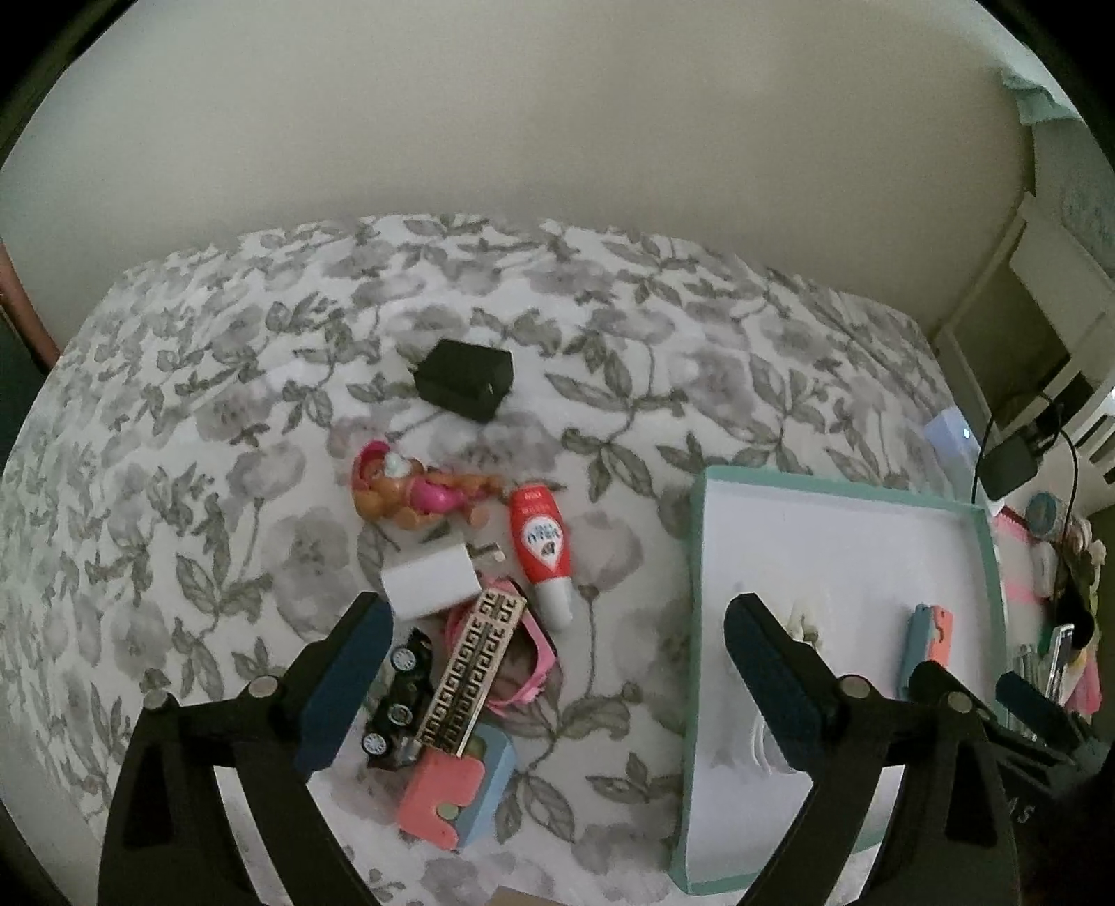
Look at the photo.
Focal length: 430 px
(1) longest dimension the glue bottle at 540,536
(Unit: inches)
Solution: 3.1 inches
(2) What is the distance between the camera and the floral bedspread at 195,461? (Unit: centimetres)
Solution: 24.3 centimetres
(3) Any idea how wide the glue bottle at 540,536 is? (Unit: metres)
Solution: 0.025 metres
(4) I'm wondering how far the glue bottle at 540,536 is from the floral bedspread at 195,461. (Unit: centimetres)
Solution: 27.4 centimetres
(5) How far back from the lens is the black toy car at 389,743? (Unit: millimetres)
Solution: 153 millimetres
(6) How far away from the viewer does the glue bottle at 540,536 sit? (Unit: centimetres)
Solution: 21.8 centimetres
